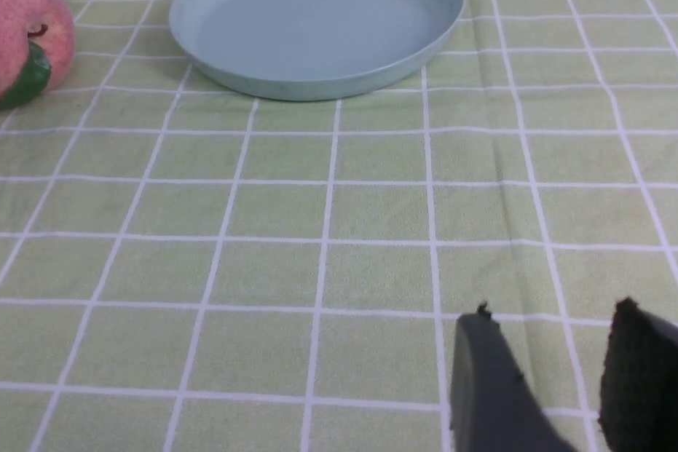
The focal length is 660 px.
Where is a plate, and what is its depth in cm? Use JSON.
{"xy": [317, 17], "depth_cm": 43.9}
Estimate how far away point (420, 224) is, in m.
0.299
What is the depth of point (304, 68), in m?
0.399
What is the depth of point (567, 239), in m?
0.285
